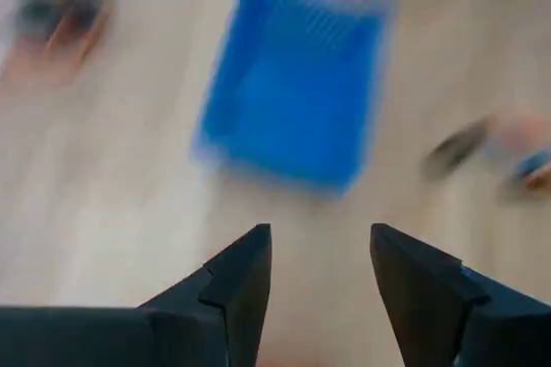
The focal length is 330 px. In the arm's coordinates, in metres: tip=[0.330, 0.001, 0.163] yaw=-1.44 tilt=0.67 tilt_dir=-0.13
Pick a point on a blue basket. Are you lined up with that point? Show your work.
Blue basket: pixel (285, 123)
Spot straight below the gripper: (263, 269)
Gap right in the image ≈ 0.014 m
Gap up in the image ≈ 0.124 m
Image right, in the arm's axes = (cos(yaw), sin(yaw)) = (cos(-1.44), sin(-1.44)) = (0.130, -0.991)
Image up, in the arm's axes = (-sin(yaw), cos(yaw)) = (0.991, 0.130)
Move = gap right × image right + gap up × image up = 0.014 × (0.130, -0.991) + 0.124 × (0.991, 0.130) = (0.125, 0.002) m
Goal = tip + move = (0.330, 0.001) + (0.125, 0.002) = (0.455, 0.003) m
Distance to move = √(0.125² + 0.002²) = 0.125 m
Lined up (within 0.02 m)? 0.125 ≥ 0.02, so no
